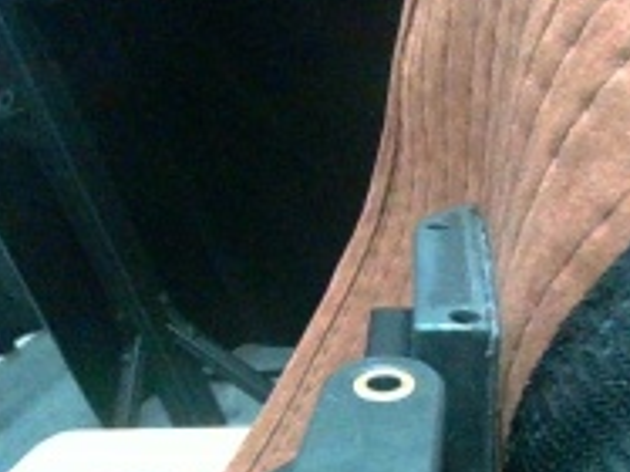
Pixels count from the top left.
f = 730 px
> I'd like the distance from the camera to pixel (21, 389).
Options: 3.50 m | 2.37 m | 1.61 m | 1.09 m
2.37 m
> ok so pixel (628, 456) and pixel (92, 42), which one is further away from the camera in this shot
Options: pixel (92, 42) | pixel (628, 456)
pixel (92, 42)
> Camera distance of pixel (112, 42)?
Options: 1.01 m | 1.50 m
1.50 m
> Pixel (42, 335) is how far from the camera?
Options: 1.72 m | 2.68 m
2.68 m
> please estimate depth for pixel (126, 89)
Options: 13.76 m | 6.66 m | 1.56 m | 3.22 m
1.56 m
> how far apart pixel (112, 42) and pixel (628, 456)
Options: 1.55 m | 1.02 m
1.55 m
